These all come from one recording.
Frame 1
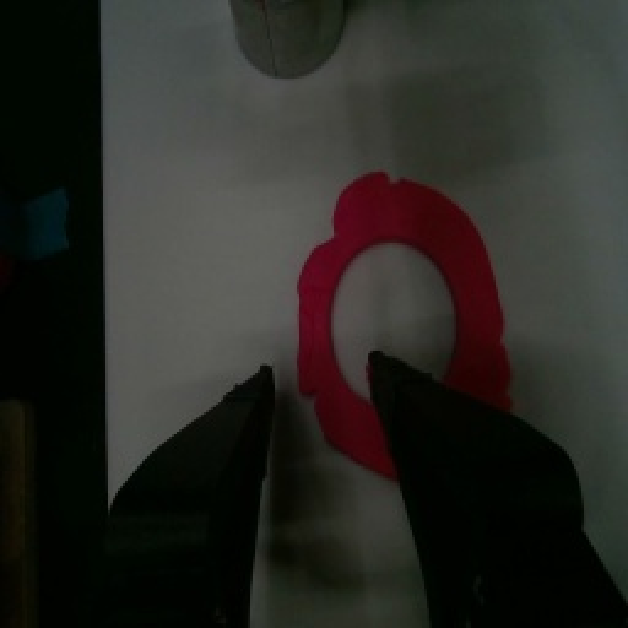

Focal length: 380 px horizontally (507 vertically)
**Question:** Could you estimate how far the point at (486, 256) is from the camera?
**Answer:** Along the camera's viewing axis, the point at (486, 256) is 6.3 inches out.

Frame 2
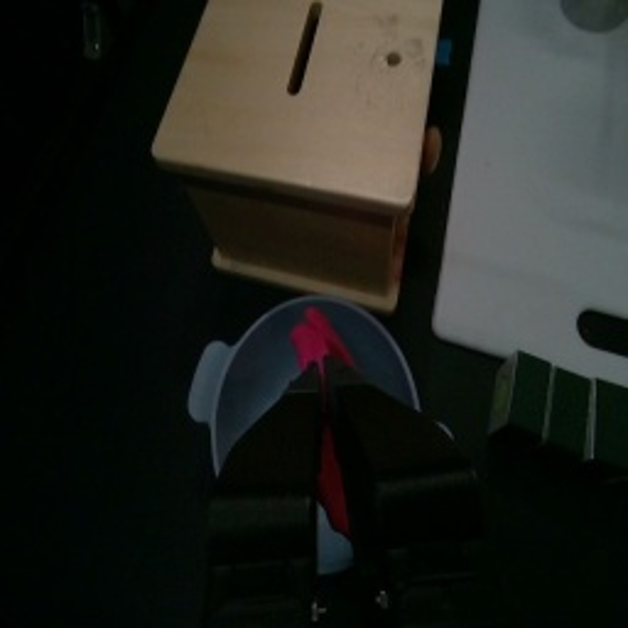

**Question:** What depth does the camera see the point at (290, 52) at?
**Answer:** The distance from the camera to the point at (290, 52) is 8.8 inches.

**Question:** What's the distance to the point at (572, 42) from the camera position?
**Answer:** The distance between the lens and the point at (572, 42) is 13.1 inches.

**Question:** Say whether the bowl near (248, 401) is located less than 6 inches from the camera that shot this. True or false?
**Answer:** False

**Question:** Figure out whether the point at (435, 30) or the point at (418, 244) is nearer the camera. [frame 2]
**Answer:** Measured from the camera, the closer of the point at (418, 244) and the point at (435, 30) is the point at (435, 30).

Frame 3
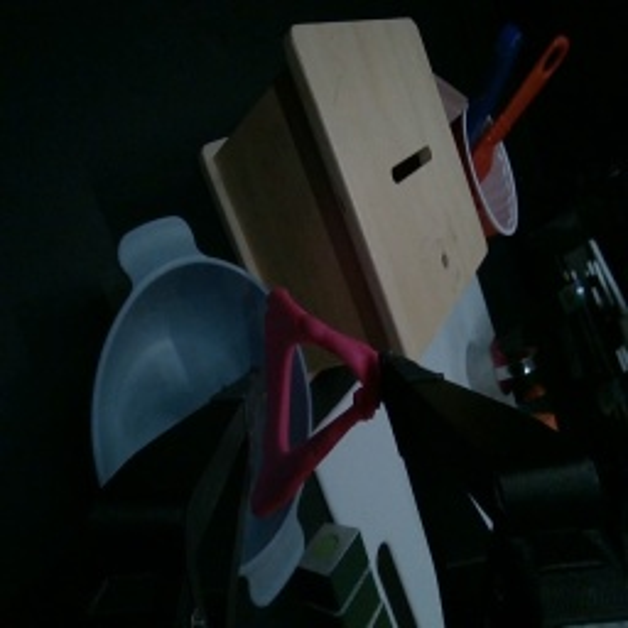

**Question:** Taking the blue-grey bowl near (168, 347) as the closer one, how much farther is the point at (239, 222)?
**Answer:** The point at (239, 222) is farther from the camera than the blue-grey bowl near (168, 347) by 1.7 inches.

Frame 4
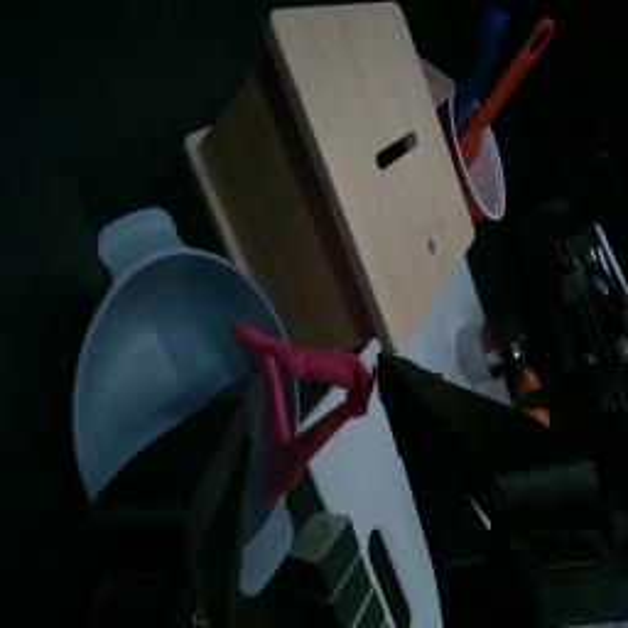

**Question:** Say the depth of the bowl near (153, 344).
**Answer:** The camera's distance to the bowl near (153, 344) comes out to 8.6 inches.

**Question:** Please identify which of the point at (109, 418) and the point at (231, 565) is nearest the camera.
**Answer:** The point at (109, 418) and the point at (231, 565) differ in depth, and the closer of them is the point at (231, 565).

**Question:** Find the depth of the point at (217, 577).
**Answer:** The point at (217, 577) has a depth from the camera of 3.9 inches.

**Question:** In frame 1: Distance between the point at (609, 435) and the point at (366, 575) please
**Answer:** Taking depth into account, the point at (609, 435) and the point at (366, 575) are 4.0 inches apart.

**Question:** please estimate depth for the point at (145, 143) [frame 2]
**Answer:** The distance between the lens and the point at (145, 143) is 14.2 inches.

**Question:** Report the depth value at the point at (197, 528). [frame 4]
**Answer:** The scene depth at the point at (197, 528) is 2.9 inches.

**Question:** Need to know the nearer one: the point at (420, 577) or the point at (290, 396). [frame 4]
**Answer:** Measured from the camera, the closer of the point at (420, 577) and the point at (290, 396) is the point at (290, 396).

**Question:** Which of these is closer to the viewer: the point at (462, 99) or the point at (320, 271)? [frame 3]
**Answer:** Of the two, the point at (462, 99) and the point at (320, 271), the one nearest the camera is the point at (320, 271).

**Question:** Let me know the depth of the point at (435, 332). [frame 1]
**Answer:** The range from the camera to the point at (435, 332) is 6.2 inches.

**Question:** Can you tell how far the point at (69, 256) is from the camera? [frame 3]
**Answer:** The z-distance from the camera to the point at (69, 256) is 7.9 inches.

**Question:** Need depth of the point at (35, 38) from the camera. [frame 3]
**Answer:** The point at (35, 38) appears at a camera distance of 8.2 inches.

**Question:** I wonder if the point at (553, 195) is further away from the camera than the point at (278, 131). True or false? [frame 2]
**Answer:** True

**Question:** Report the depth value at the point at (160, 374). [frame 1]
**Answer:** The depth of the point at (160, 374) is 6.4 inches.

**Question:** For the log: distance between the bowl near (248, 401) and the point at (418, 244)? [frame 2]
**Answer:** Measured point to point, the bowl near (248, 401) and the point at (418, 244) are 6.1 inches apart.

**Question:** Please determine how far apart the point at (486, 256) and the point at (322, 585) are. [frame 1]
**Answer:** The point at (322, 585) lies at a distance from the point at (486, 256) of about 4.7 inches.

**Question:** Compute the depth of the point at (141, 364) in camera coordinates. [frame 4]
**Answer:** The point at (141, 364) appears at a camera distance of 8.4 inches.

